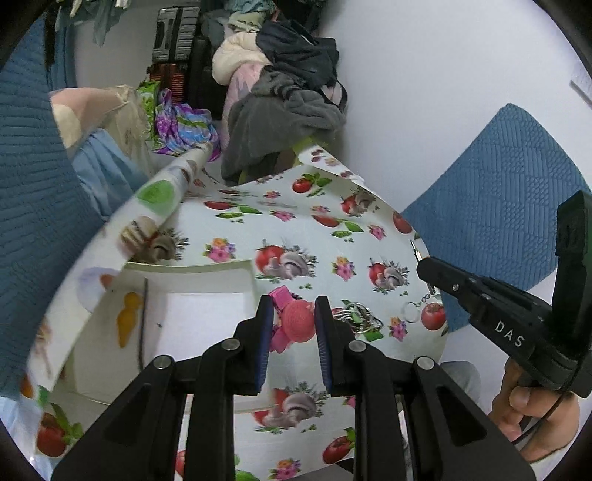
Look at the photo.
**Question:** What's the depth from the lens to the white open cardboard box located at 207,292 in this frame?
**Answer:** 337 millimetres

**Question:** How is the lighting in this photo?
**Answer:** Bright and fairly even

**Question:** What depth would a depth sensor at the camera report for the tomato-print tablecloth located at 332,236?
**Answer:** 491 millimetres

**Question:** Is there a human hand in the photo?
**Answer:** Yes, a hand is visible at the right edge.

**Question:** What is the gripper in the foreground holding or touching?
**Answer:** A pink object appears between its black jaws, but it isn't clear whether they are touching it.

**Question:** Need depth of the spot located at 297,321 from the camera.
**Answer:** 116 millimetres

